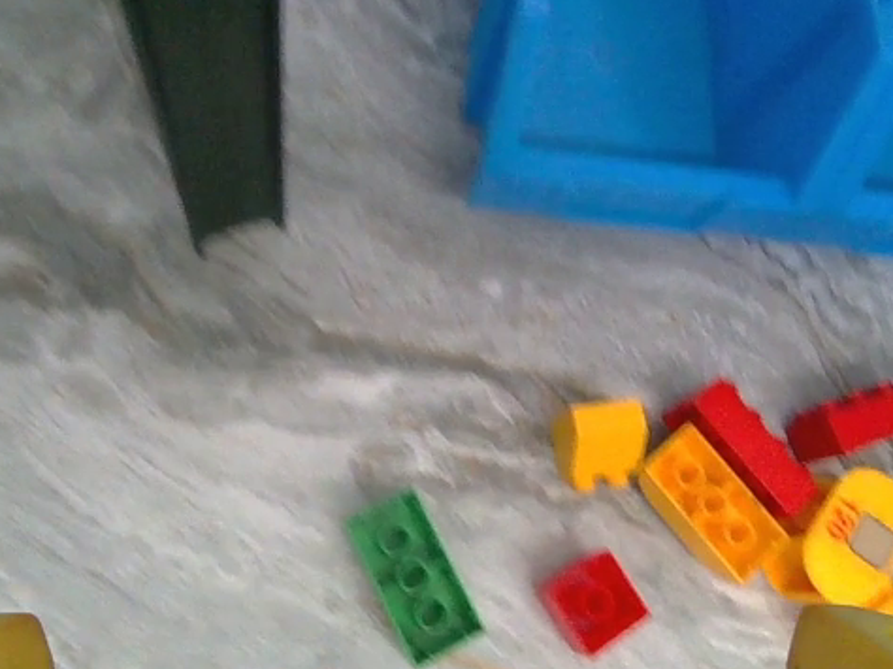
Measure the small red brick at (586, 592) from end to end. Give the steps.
Real size ≈ 3.5 cm
Edge pixels: (567, 564), (616, 637)
Size in pixels = √((616 - 567)² + (637 - 564)²) = 88 px
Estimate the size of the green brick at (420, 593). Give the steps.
Real size ≈ 6.3 cm
Edge pixels: (376, 503), (448, 648)
Size in pixels = √((448 - 376)² + (648 - 503)²) = 162 px
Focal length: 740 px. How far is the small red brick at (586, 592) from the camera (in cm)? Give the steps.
Depth = focal length · real size / size in pixels = 740 · 3.5 / 88 = 29.4 cm
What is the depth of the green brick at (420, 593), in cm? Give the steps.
Depth = focal length · real size / size in pixels = 740 · 6.3 / 162 = 28.8 cm
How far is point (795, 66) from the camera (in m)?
0.332
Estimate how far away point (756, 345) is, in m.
0.366
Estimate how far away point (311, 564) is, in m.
0.310
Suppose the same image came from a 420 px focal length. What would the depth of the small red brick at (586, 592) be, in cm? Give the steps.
Depth = focal length · real size / size in pixels = 420 · 3.5 / 88 = 16.7 cm
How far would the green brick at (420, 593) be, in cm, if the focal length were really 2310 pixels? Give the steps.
Depth = focal length · real size / size in pixels = 2310 · 6.3 / 162 = 89.8 cm
